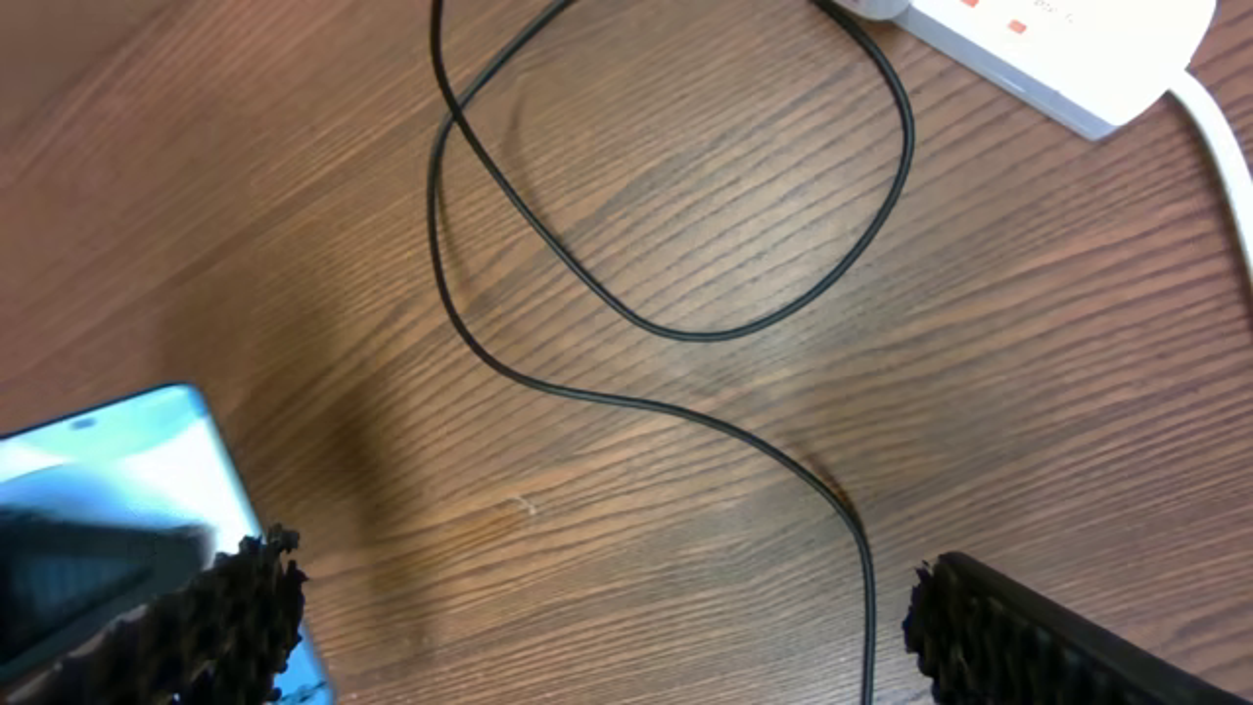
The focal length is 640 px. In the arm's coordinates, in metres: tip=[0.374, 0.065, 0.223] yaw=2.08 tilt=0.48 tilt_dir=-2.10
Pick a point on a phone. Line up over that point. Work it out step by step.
Phone: pixel (124, 467)
Spot straight below the gripper: (742, 414)
Error right in the picture ≈ -0.216 m
Error up in the picture ≈ -0.012 m
Picture right, in the arm's axes = (cos(yaw), sin(yaw)) = (cos(2.08), sin(2.08)) = (-0.487, 0.873)
Picture up, in the arm's axes = (-sin(yaw), cos(yaw)) = (-0.873, -0.487)
Move = error right · picture right + error up · picture up = -0.216 · (-0.487, 0.873) + (-0.012) · (-0.873, -0.487) = (0.116, -0.183) m
Target = tip + move = (0.374, 0.065) + (0.116, -0.183) = (0.490, -0.118) m
Length of the move = √(0.116² + (-0.183)²) = 0.217 m
Lined up before moving (within 0.02 m)? 0.217 ≥ 0.02, so no
